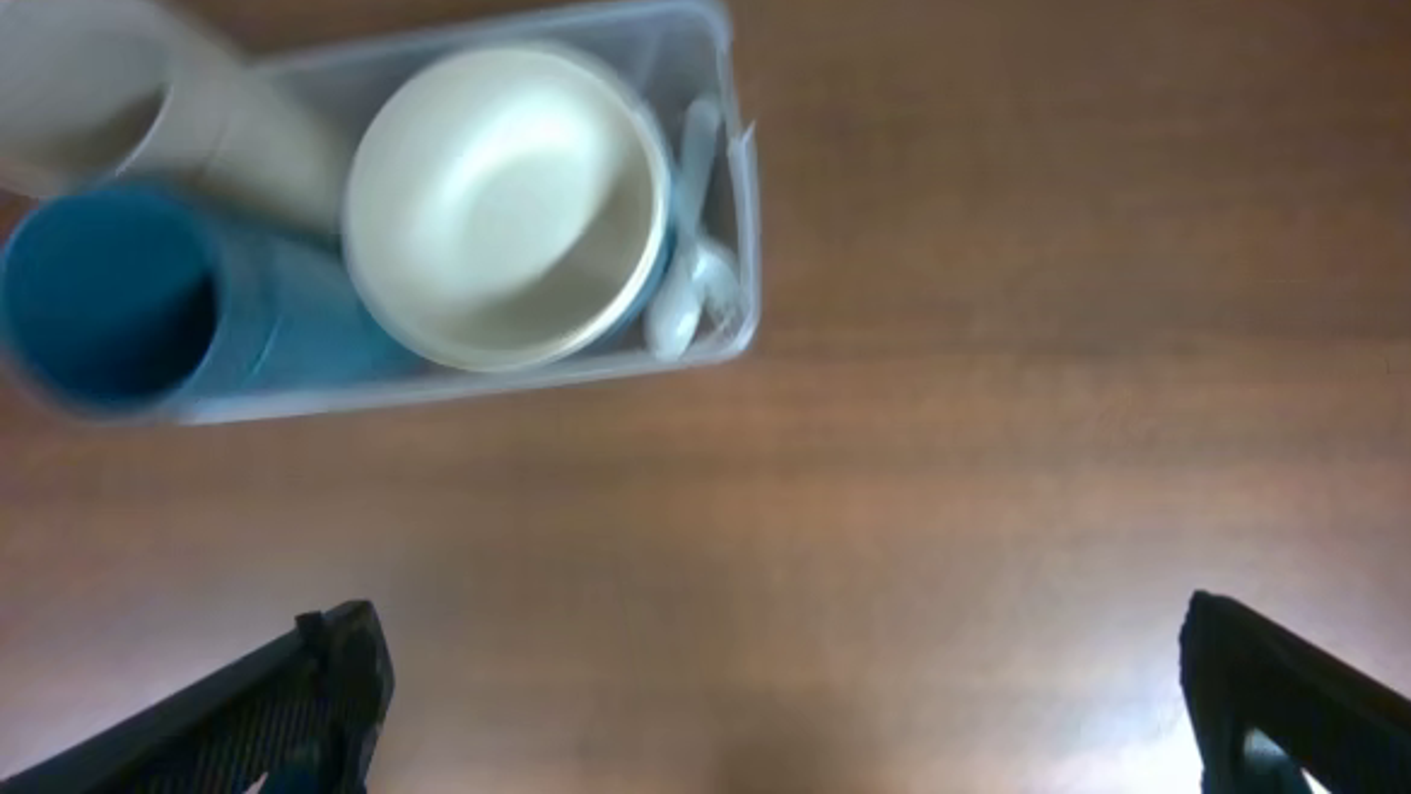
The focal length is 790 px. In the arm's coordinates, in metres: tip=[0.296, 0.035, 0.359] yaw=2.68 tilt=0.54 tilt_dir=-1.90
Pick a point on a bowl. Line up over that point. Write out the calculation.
Bowl: at (507, 203)
Where the gripper would land: (817, 482)
Gap right in the picture ~ -0.183 m
Gap up in the picture ~ 0.164 m
Picture right, in the arm's axes = (cos(yaw), sin(yaw)) = (cos(2.68), sin(2.68)) = (-0.895, 0.445)
Picture up, in the arm's axes = (-sin(yaw), cos(yaw)) = (-0.445, -0.895)
Move = gap right * picture right + gap up * picture up = -0.183 * (-0.895, 0.445) + 0.164 * (-0.445, -0.895) = (0.091, -0.228) m
Target = tip + move = (0.296, 0.035) + (0.091, -0.228) = (0.387, -0.193) m
Distance to move = sqrt(0.091**2 + (-0.228)**2) = 0.245 m
Lined up already (within 0.02 m)? 0.245 >= 0.02, so no
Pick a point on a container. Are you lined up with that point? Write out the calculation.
Container: at (657, 34)
Where the gripper would land: (817, 482)
Gap right in the picture ~ -0.086 m
Gap up in the picture ~ 0.247 m
Picture right, in the arm's axes = (cos(yaw), sin(yaw)) = (cos(2.68), sin(2.68)) = (-0.895, 0.445)
Picture up, in the arm's axes = (-sin(yaw), cos(yaw)) = (-0.445, -0.895)
Move = gap right * picture right + gap up * picture up = -0.086 * (-0.895, 0.445) + 0.247 * (-0.445, -0.895) = (-0.033, -0.259) m
Target = tip + move = (0.296, 0.035) + (-0.033, -0.259) = (0.263, -0.224) m
Distance to move = sqrt((-0.033)**2 + (-0.259)**2) = 0.261 m
Lined up (within 0.02 m)? 0.261 >= 0.02, so no
